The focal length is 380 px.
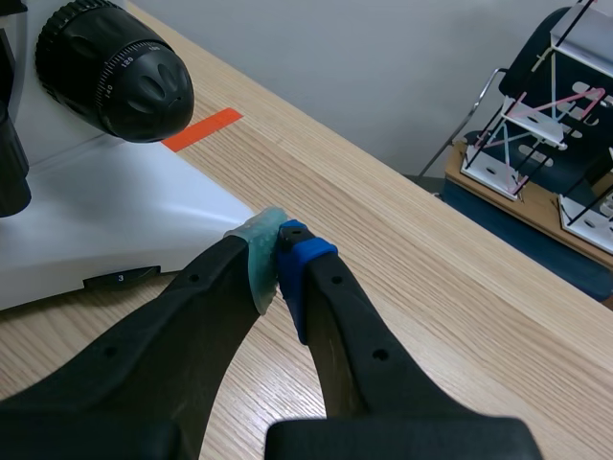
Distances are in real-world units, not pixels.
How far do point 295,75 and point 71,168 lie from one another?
1087 millimetres

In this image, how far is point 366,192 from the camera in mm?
369

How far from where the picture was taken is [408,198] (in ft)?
1.245

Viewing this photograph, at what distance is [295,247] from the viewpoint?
0.106m

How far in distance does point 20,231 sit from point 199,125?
210 mm

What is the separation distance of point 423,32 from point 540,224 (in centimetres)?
61.1

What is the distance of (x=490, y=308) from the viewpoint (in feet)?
1.036

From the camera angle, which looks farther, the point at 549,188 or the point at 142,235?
the point at 549,188

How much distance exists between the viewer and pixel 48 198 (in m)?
0.198

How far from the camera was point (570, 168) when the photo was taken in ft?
3.426

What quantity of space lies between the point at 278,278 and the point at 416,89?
1192mm

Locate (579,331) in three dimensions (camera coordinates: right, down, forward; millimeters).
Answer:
(236, 91, 327)

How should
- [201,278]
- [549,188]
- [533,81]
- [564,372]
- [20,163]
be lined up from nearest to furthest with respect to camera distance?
1. [201,278]
2. [20,163]
3. [564,372]
4. [533,81]
5. [549,188]

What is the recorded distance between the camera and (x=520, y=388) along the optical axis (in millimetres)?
274

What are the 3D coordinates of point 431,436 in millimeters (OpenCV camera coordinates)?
(14, 24, 42)

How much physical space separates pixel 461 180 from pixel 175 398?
0.945 meters

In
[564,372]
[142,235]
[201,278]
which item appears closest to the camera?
[201,278]

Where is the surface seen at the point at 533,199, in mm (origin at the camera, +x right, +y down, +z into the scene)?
(565, -72, 949)

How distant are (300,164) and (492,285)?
8.29 inches

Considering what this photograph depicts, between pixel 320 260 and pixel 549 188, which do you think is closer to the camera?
pixel 320 260

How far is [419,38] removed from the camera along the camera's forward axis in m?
1.060

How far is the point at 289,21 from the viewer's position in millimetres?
1062

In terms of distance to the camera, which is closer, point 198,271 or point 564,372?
point 198,271
